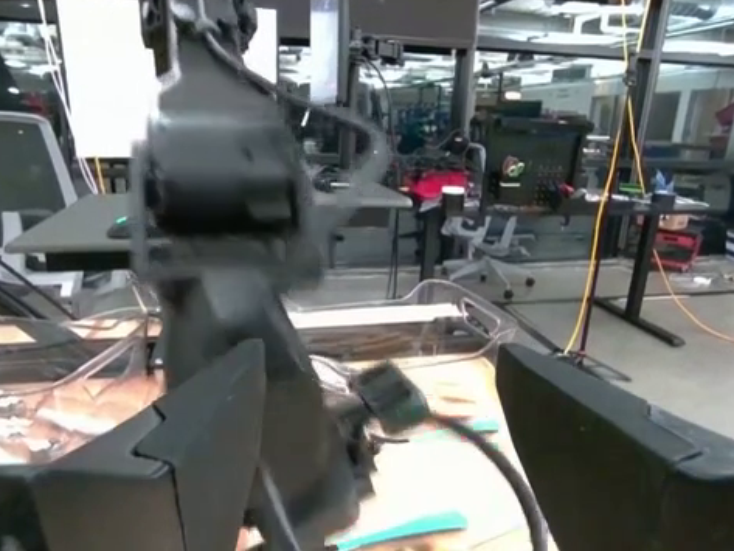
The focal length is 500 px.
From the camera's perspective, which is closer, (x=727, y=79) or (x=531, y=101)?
(x=531, y=101)

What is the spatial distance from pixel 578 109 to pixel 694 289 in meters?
1.614

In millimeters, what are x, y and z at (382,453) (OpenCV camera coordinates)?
(14, 168, 473)

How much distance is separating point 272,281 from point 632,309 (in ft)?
11.295

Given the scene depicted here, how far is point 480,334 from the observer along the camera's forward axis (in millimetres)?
695

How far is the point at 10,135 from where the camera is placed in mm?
1815

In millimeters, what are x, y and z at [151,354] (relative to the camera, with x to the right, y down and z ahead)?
(-272, 100, 620)

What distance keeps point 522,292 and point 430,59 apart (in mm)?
1750

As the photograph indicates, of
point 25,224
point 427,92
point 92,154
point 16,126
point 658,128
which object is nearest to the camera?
point 16,126

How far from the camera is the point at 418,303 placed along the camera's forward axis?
796 mm

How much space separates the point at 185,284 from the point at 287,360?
0.057 metres

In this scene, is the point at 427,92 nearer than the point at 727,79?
Yes

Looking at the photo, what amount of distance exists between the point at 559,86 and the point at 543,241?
1136mm

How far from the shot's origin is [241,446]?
0.083 metres

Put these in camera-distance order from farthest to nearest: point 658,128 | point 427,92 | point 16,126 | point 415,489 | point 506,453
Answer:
point 658,128, point 427,92, point 16,126, point 506,453, point 415,489

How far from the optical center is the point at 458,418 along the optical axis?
534mm

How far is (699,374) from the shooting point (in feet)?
8.489

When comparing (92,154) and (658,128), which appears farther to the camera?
(658,128)

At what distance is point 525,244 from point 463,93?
3.883 feet

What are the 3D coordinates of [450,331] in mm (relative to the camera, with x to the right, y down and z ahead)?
(119, 79, 720)

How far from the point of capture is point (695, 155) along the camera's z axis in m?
4.433

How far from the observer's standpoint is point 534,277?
12.278ft

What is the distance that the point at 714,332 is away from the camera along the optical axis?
3.136m
